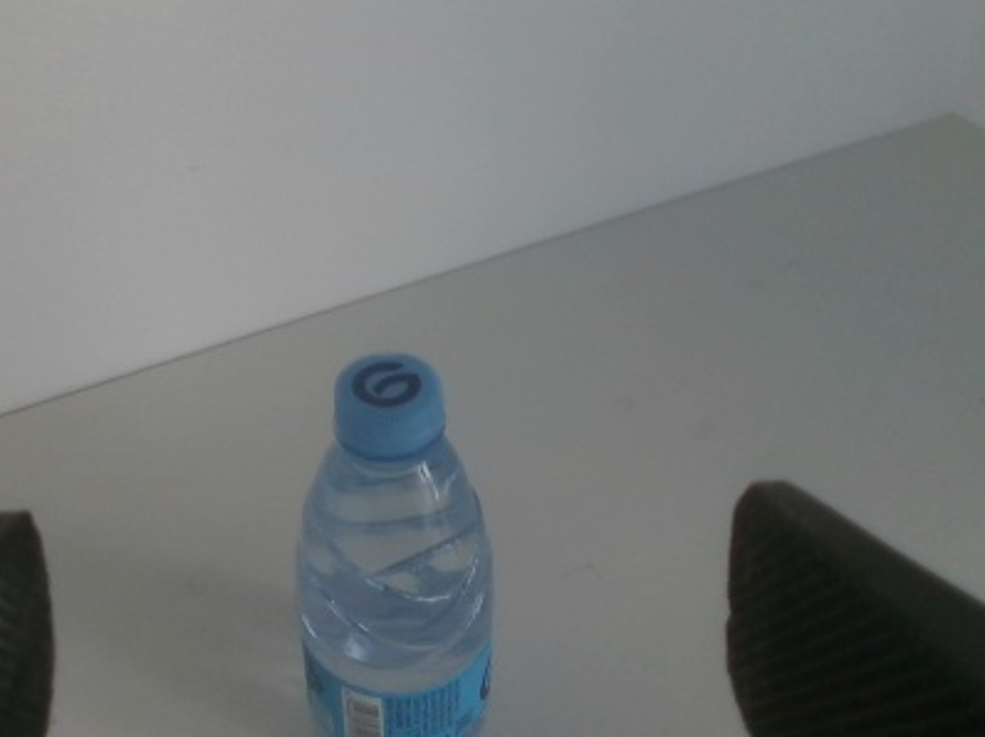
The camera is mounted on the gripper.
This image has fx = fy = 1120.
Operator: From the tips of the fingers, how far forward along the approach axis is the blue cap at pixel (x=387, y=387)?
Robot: 19.1 centimetres ahead.
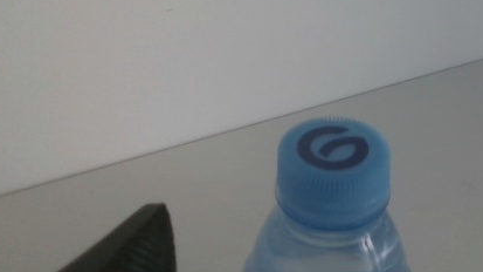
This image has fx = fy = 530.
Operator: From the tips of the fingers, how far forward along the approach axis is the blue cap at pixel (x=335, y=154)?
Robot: 26.9 centimetres ahead.
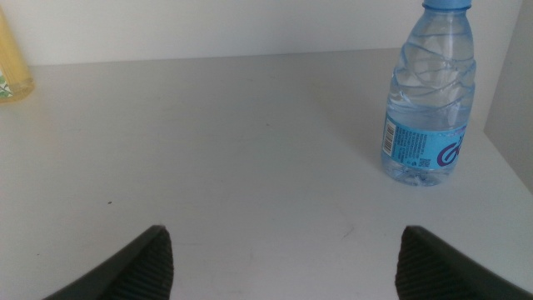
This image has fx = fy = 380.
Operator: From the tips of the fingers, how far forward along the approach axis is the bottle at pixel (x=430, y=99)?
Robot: 18.4 centimetres ahead.
